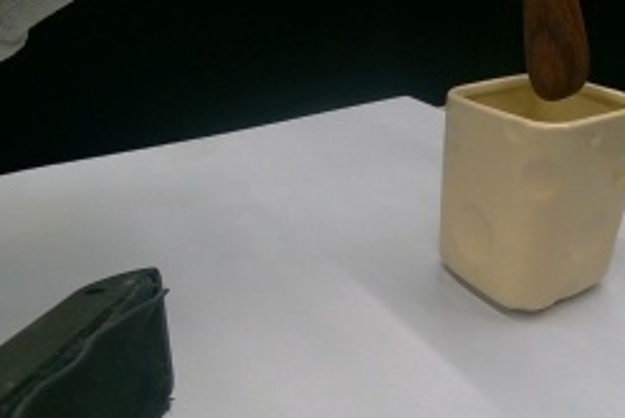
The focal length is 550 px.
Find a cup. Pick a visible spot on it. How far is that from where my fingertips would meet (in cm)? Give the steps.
Where the fingertips would meet: at (427, 282), depth ≈ 11.2 cm
Cup: at (537, 196), depth ≈ 26.1 cm
Ahead = object depth − fingertip depth = 26.1 − 11.2 = 14.9 cm
Right of the fingertips ≈ 6.4 cm
Down from the fingertips ≈ -3.2 cm
Distance = √(ahead² + right² + down²) = √(14.9² + 6.4² + (-3.2)²) = 16.5 cm
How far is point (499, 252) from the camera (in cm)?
28.6
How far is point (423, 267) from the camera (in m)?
0.348
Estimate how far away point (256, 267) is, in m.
0.348
